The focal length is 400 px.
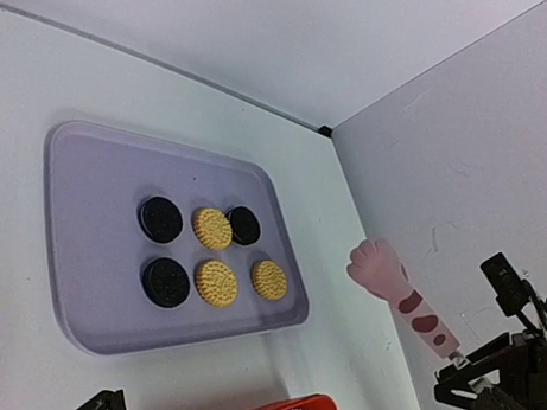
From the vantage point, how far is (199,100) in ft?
1.762

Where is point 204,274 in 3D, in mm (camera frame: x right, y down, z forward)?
(-69, 68, 394)

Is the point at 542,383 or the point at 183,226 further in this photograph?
the point at 183,226

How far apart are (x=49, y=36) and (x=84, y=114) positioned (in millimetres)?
112

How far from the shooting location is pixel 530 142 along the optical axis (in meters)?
0.584

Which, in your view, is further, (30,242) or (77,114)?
(77,114)

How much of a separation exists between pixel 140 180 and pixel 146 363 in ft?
0.594

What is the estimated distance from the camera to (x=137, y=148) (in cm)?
41.3

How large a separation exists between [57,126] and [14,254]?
138 millimetres

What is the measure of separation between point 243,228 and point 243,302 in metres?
0.090

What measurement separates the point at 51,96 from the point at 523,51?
2.421 ft

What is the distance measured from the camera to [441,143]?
692mm

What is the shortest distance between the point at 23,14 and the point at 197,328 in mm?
400

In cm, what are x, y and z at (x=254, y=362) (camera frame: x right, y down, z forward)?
(-2.1, 16.4, 40.2)

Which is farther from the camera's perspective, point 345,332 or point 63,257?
point 345,332

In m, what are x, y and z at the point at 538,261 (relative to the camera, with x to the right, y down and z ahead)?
(0.431, 0.091, 0.557)

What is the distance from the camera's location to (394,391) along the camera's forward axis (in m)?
0.569

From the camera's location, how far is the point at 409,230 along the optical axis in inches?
27.99

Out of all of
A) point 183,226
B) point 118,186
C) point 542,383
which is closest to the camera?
point 542,383

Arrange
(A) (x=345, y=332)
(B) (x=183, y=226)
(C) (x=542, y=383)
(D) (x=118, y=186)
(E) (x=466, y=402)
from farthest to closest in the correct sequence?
(A) (x=345, y=332)
(B) (x=183, y=226)
(D) (x=118, y=186)
(E) (x=466, y=402)
(C) (x=542, y=383)

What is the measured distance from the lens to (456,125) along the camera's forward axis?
0.678 metres

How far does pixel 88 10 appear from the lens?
16.47 inches

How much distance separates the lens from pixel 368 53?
2.116ft
